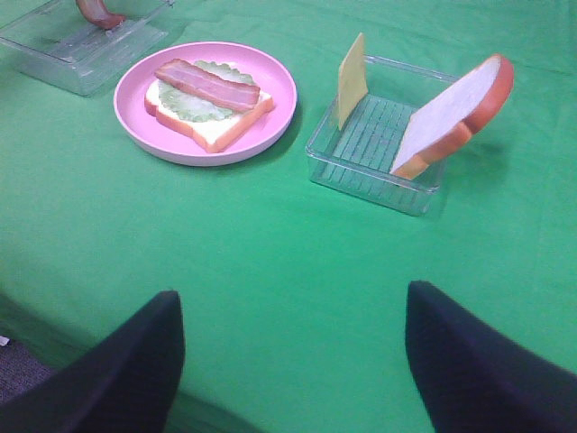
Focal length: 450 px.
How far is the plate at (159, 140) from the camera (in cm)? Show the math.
Physical size ≈ 20.1 cm
Edge pixels: (114, 103), (296, 103)
Size in the image = 296 - 114 = 182 px
Distance from the camera = focal length * physical size / size in the image = 450 * 20.1 / 182 = 49.7 cm
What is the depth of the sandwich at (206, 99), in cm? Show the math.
Physical size ≈ 13.0 cm
Edge pixels: (157, 69), (250, 126)
Size in the image = sqrt((250 - 157)^2 + (126 - 69)^2) = 109 px
Distance from the camera = focal length * physical size / size in the image = 450 * 13.0 / 109 = 53.7 cm
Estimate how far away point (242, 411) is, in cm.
33.1
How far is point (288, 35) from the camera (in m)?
0.663
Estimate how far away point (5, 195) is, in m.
0.445
